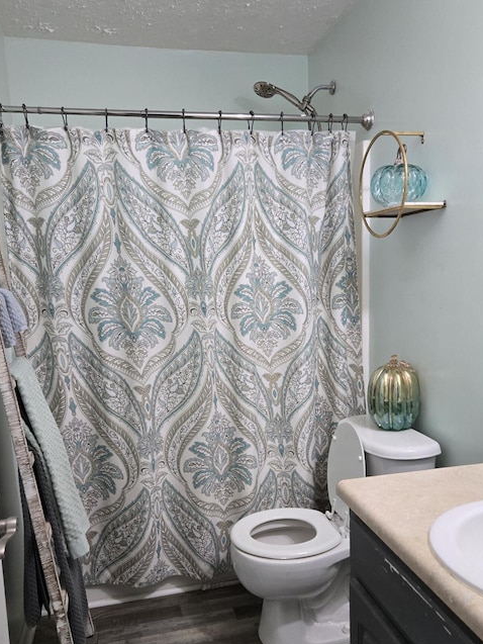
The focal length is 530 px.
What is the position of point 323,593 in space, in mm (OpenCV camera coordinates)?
(306, 1011, 1924)

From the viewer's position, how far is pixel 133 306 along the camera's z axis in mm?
2094

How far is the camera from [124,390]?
2119 millimetres

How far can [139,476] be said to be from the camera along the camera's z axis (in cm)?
215

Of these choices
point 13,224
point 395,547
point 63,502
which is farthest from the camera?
point 13,224

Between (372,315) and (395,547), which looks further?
(372,315)

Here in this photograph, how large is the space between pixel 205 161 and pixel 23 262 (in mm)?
786

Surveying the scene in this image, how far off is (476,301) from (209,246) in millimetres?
1032

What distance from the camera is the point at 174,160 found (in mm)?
2100

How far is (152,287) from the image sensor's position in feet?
6.91

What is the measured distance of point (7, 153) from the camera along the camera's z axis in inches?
77.6

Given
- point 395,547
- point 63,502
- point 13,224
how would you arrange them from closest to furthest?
1. point 395,547
2. point 63,502
3. point 13,224

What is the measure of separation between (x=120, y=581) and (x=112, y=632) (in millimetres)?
197

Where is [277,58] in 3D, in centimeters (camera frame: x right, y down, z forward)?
(18, -131, 272)

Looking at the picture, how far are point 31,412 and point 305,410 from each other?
1.12m

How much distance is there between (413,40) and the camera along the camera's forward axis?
1812mm

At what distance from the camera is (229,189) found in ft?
7.01

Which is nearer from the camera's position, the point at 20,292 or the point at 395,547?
the point at 395,547

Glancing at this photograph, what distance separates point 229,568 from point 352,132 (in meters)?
1.94

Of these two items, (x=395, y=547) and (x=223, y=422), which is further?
(x=223, y=422)

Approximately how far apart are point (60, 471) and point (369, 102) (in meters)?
1.77

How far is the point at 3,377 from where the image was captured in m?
1.45

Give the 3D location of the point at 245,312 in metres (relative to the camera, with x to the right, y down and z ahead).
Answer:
(0.02, -0.04, 2.17)
